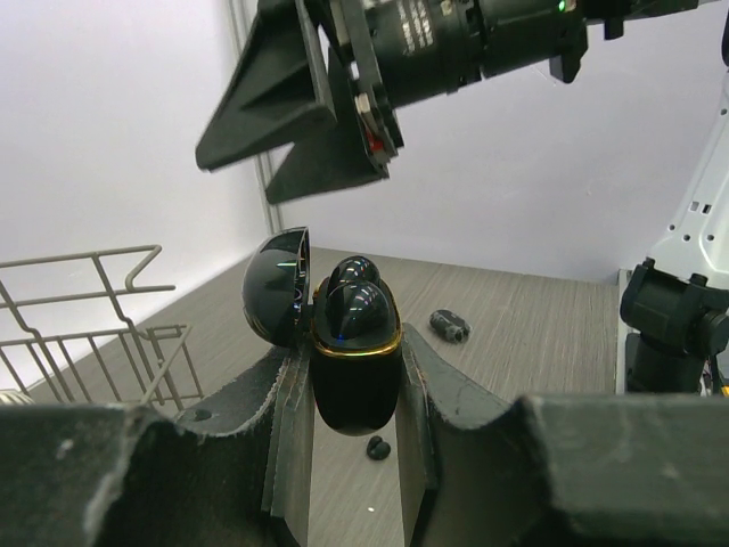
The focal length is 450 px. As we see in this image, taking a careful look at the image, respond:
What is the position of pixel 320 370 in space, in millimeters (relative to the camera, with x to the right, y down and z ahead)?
(-11, 24, 113)

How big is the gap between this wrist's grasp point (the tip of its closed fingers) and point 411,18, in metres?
0.167

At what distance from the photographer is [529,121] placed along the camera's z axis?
27.85 inches

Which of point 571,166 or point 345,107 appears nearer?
point 345,107

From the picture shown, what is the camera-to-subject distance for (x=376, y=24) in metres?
0.227

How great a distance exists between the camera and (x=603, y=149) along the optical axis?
0.680m

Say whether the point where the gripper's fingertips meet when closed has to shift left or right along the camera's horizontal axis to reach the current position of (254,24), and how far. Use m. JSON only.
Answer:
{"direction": "left", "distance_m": 0.049}

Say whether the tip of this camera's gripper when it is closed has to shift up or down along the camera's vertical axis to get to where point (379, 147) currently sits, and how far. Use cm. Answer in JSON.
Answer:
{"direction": "up", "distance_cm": 9.2}

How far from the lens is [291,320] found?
0.110 m

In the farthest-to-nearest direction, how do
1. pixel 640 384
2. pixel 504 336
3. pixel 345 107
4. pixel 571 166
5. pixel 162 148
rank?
pixel 162 148 → pixel 571 166 → pixel 504 336 → pixel 640 384 → pixel 345 107

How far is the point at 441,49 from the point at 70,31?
2.057 ft

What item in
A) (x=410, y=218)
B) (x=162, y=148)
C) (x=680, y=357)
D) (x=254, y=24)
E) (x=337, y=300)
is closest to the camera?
(x=337, y=300)

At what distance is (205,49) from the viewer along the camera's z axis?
81.6 cm

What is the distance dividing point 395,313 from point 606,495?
0.301 feet

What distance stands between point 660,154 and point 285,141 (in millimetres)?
655

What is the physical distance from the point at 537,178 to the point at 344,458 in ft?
1.782

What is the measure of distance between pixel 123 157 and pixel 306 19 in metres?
0.623

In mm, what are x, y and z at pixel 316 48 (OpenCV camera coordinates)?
(-22, -102, 200)

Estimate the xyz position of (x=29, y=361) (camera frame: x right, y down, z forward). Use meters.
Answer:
(-0.473, 0.121, 0.622)

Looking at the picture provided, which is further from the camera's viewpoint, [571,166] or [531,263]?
[531,263]

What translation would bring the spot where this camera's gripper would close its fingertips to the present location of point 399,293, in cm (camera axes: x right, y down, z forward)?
(6.0, 1.1, 60.4)

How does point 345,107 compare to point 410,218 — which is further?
point 410,218

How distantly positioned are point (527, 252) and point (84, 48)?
30.08 inches

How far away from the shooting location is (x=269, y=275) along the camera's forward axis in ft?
0.368

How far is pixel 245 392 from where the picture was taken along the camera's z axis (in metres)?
0.085

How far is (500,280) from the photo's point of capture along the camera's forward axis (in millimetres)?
767

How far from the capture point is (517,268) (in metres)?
0.820
